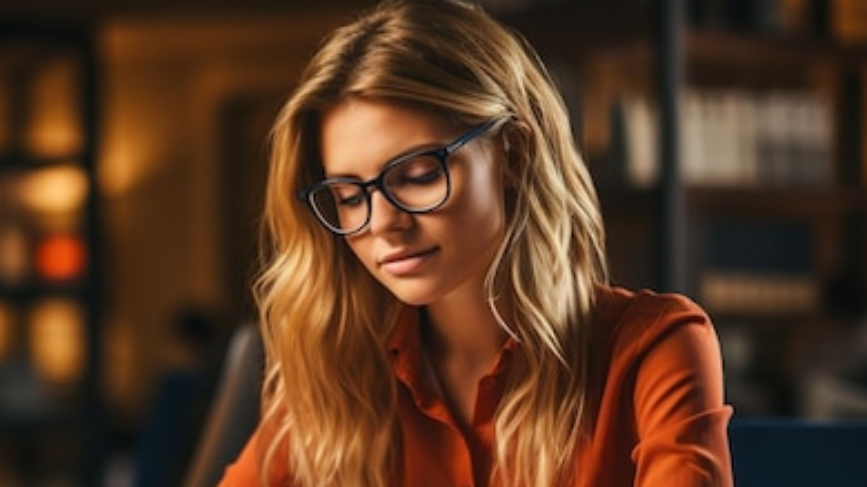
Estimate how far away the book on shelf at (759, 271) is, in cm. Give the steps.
Edge pixels: (700, 265), (815, 265)
Real size ≈ 32.1 cm
Size in pixels = 815 - 700 = 115 px
Focal length ≈ 1730 px
Depth = focal length * real size / size in pixels = 1730 * 32.1 / 115 = 482.9 cm
